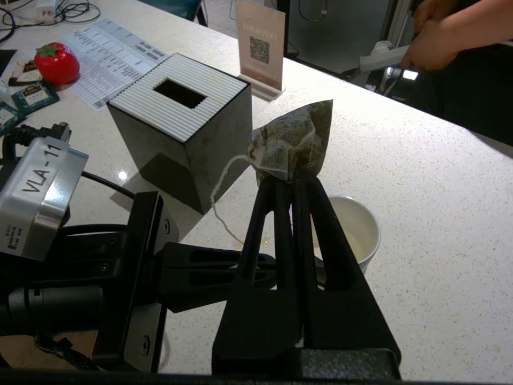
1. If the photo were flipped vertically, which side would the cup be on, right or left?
right
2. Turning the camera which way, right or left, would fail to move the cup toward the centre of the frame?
left
